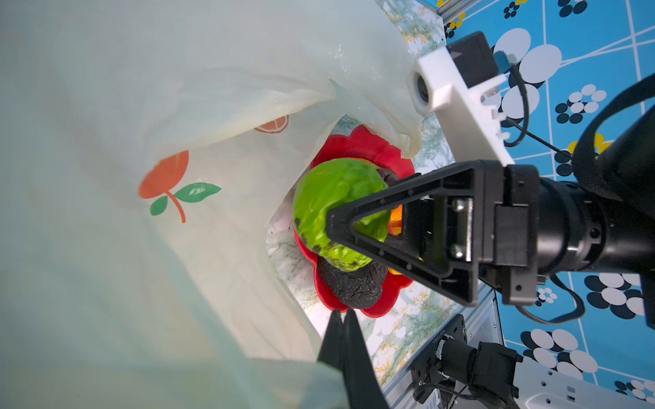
estimated depth of the spot at pixel x=583, y=251 - 13 centimeters
farther object (the spot at pixel x=558, y=357 | the spot at pixel x=436, y=176) - The spot at pixel x=558, y=357
line length the spot at pixel x=582, y=57 to the spot at pixel x=606, y=77 - 6 centimeters
the spot at pixel x=582, y=57 vs the spot at pixel x=499, y=264 closest - The spot at pixel x=499, y=264
d(the spot at pixel x=436, y=176, the spot at pixel x=583, y=251) - 10 centimeters
the spot at pixel x=606, y=77 observed depth - 47 centimeters
3D distance between the spot at pixel x=558, y=357 and the spot at pixel x=499, y=264 - 78 centimeters
